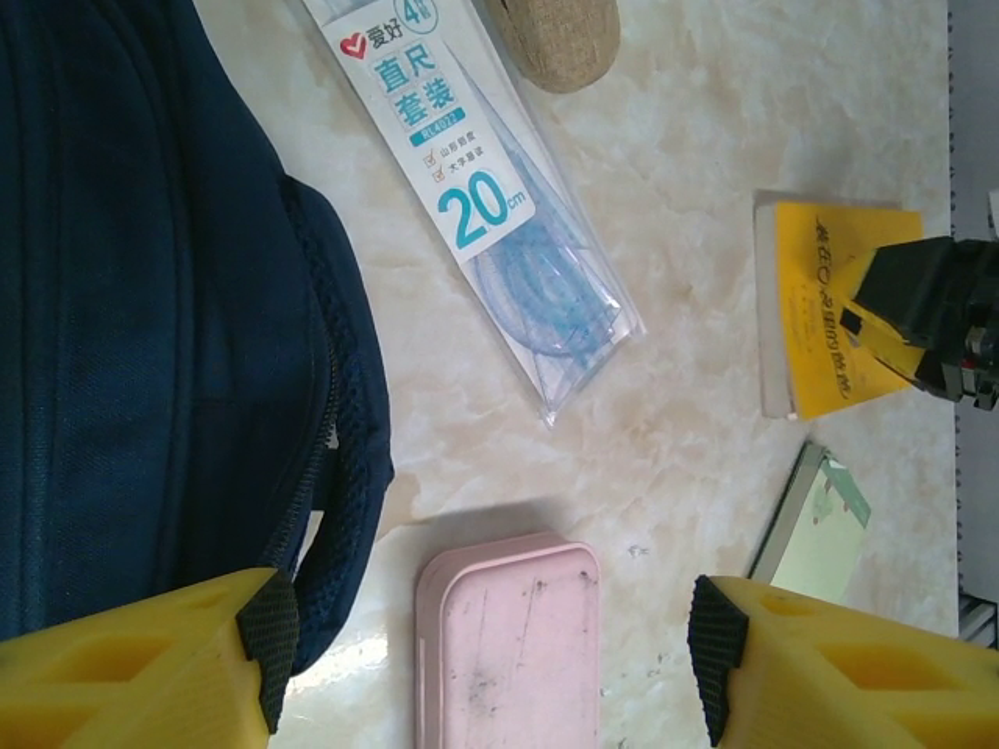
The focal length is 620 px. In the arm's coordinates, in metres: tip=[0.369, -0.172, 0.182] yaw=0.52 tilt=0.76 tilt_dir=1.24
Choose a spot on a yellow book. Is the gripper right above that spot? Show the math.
Yellow book: pixel (817, 373)
Where the gripper would land: (239, 475)
Offset right in the image ≈ 0.366 m
Offset up in the image ≈ 0.043 m
Image right, in the arm's axes = (cos(yaw), sin(yaw)) = (cos(0.52), sin(0.52)) = (0.868, 0.497)
Image up, in the arm's axes = (-sin(yaw), cos(yaw)) = (-0.497, 0.868)
Move = offset right * image right + offset up * image up = 0.366 * (0.868, 0.497) + 0.043 * (-0.497, 0.868) = (0.296, 0.219) m
Target = tip + move = (0.369, -0.172) + (0.296, 0.219) = (0.665, 0.047) m
Length of the move = sqrt(0.296^2 + 0.219^2) = 0.368 m
Lined up (within 0.02 m)? 0.368 >= 0.02, so no
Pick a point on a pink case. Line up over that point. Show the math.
Pink case: pixel (508, 609)
Where the gripper would land: (239, 475)
Offset right in the image ≈ 0.104 m
Offset up in the image ≈ -0.063 m
Image right, in the arm's axes = (cos(yaw), sin(yaw)) = (cos(0.52), sin(0.52)) = (0.868, 0.497)
Image up, in the arm's axes = (-sin(yaw), cos(yaw)) = (-0.497, 0.868)
Move = offset right * image right + offset up * image up = 0.104 * (0.868, 0.497) + (-0.063) * (-0.497, 0.868) = (0.122, -0.003) m
Target = tip + move = (0.369, -0.172) + (0.122, -0.003) = (0.491, -0.175) m
Length of the move = sqrt(0.122^2 + (-0.003)^2) = 0.122 m
Lined up to begin with (within 0.02 m)? 0.122 >= 0.02, so no
